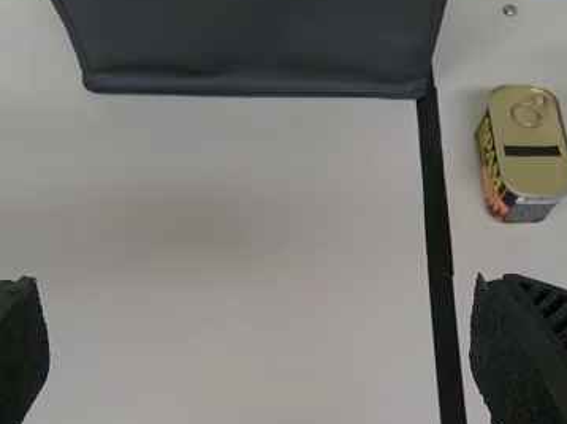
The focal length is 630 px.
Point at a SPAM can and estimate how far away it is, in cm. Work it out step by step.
Pixel: (529, 174)
Endpoints: (516, 86), (534, 221)
Apparent span = sqrt((534 - 516)^2 + (221 - 86)^2) = 136 px
Real span: about 10.8 cm
Distance from the camera = focal length * real span / apparent span = 630 * 10.8 / 136 = 50.0 cm
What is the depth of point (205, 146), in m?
0.517
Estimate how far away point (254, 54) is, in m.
0.506
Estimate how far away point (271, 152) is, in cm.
51.5
